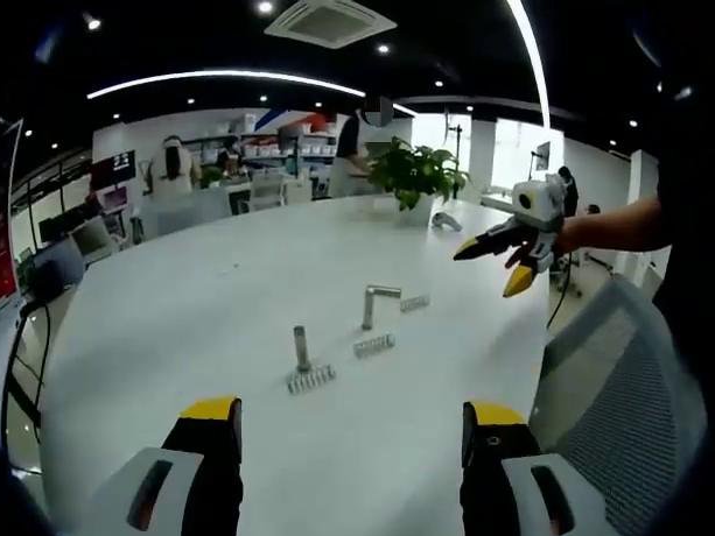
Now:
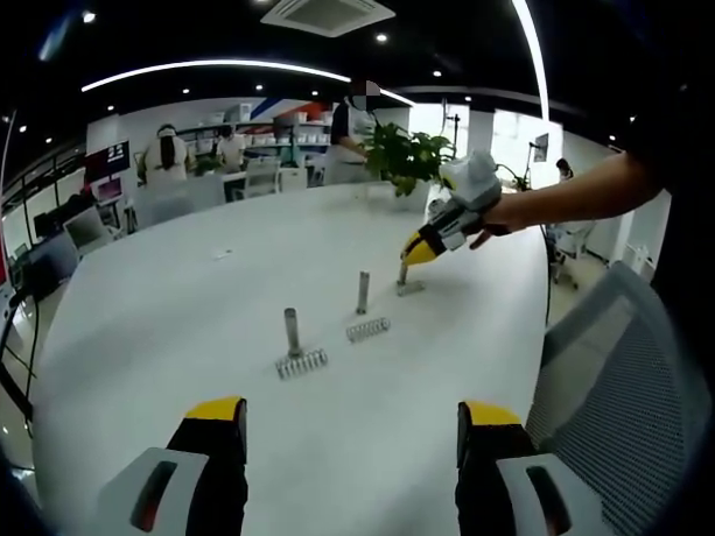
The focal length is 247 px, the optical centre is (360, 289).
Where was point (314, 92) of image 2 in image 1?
[317, 103]
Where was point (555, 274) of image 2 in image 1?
[558, 283]
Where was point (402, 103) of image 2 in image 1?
[405, 113]
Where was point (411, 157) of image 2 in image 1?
[414, 171]
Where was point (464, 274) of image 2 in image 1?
[467, 289]
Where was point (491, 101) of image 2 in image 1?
[493, 110]
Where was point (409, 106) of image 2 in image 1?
[412, 117]
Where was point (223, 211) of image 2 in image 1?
[230, 224]
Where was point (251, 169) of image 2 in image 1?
[256, 180]
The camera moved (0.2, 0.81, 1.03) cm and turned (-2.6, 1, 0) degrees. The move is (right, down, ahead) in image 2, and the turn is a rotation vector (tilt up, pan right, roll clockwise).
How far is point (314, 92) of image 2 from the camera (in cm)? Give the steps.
Same point in image 1: (317, 103)
Lens distortion: too large to triangulate
Estimated depth ≈ 408.3 cm
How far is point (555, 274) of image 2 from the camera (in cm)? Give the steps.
Same point in image 1: (558, 283)
Lens distortion: too large to triangulate
Estimated depth ≈ 256.7 cm
